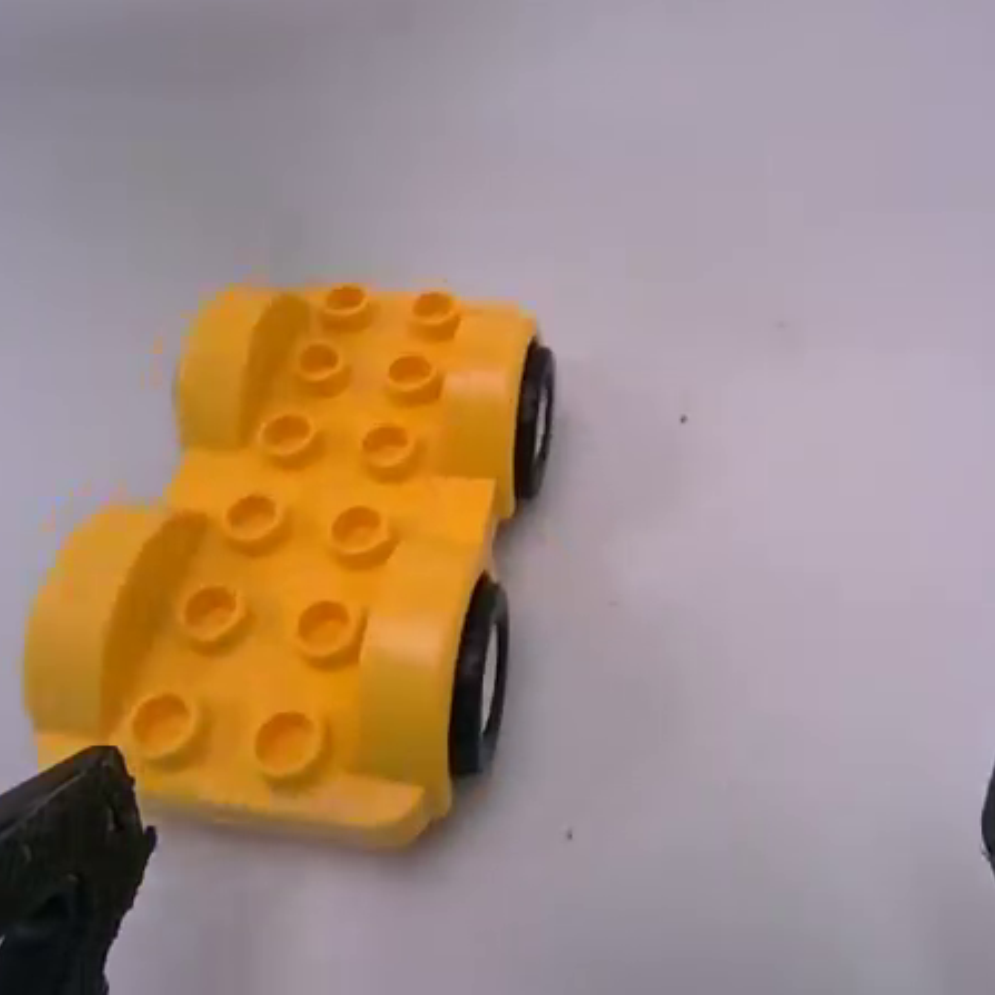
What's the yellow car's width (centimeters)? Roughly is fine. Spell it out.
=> Six centimetres
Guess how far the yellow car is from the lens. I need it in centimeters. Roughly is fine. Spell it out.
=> Thirteen centimetres
